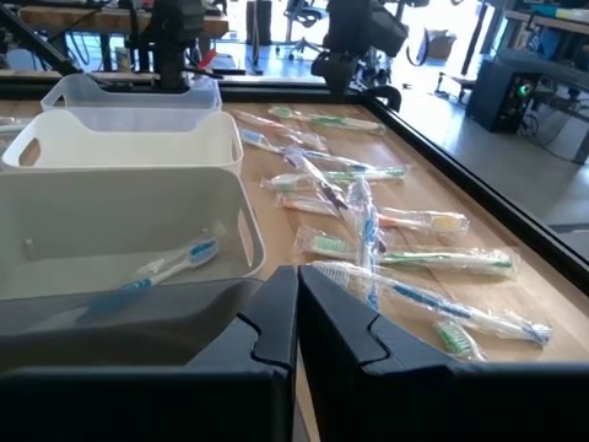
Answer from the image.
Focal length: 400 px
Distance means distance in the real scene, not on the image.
Please determine how far apart the spot at (212,138) and the spot at (342,233) are.
0.177 m
closer one? the spot at (212,138) / the spot at (529,150)
The spot at (212,138)
Which is closer to the camera if you compare the spot at (244,254) and the spot at (352,103)?
The spot at (244,254)
How far is the spot at (342,233) from where the picture was taken?
0.407 m
Any idea how far the spot at (188,39) is from the spot at (352,103)?
0.330 m
Estimate the distance between the camera and the spot at (188,39).
0.634 m
